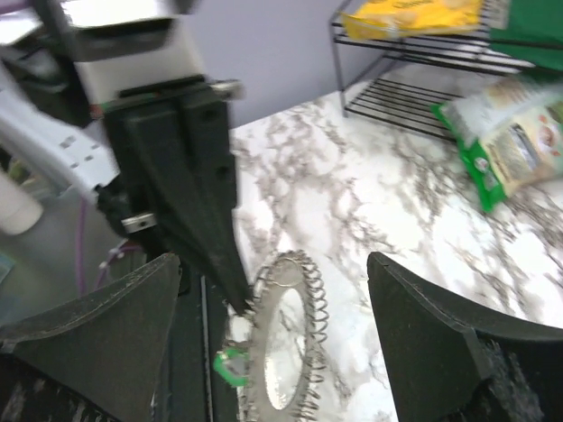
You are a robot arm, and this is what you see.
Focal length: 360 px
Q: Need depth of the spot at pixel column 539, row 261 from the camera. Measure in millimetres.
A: 384mm
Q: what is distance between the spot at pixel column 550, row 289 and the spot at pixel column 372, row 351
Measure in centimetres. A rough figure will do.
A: 20cm
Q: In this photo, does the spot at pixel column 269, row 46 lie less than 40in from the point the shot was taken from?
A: yes
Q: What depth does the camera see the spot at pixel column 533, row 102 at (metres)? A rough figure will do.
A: 0.40m
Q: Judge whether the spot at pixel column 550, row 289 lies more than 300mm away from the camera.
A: yes
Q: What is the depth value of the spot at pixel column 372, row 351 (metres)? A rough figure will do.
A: 0.37m
